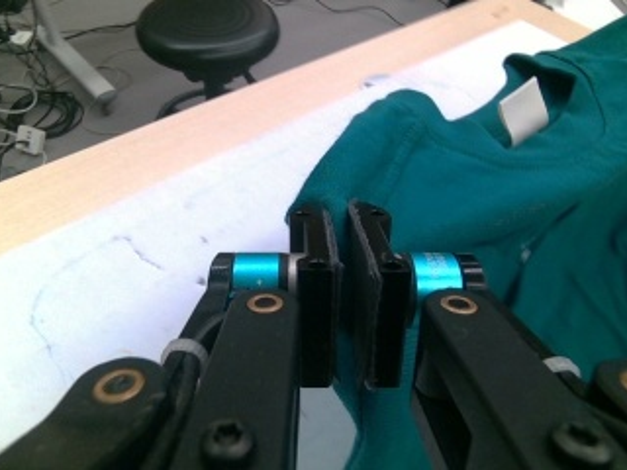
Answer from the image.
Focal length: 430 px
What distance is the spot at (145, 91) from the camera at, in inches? It's roughly 56.2 inches from the lens.
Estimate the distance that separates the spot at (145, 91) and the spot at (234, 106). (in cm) Best guess: 120.3 centimetres.
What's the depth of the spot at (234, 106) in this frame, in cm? Estimated at 39.6 centimetres.
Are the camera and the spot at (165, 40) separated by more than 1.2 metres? No.
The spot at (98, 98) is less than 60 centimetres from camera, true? No.
